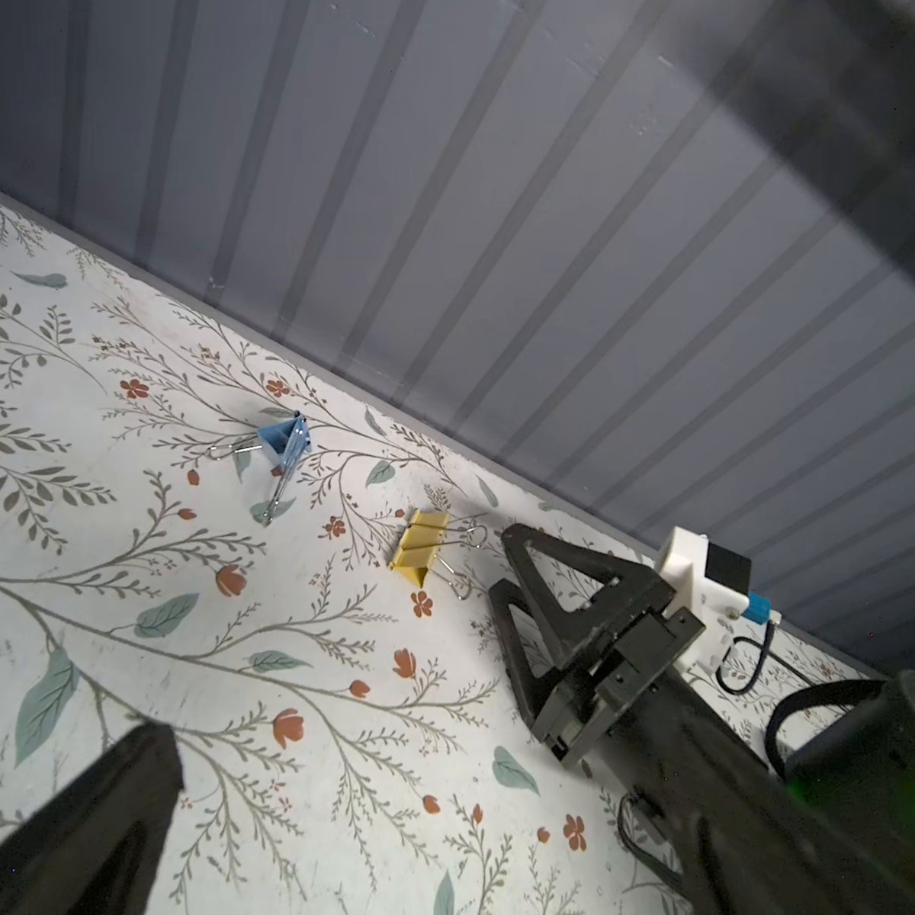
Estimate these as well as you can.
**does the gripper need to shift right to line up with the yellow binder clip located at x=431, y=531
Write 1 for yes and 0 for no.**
1

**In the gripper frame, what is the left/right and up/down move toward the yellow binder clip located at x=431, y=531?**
right 13mm and down 105mm

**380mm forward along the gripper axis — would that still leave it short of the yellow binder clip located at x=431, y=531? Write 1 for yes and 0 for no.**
0

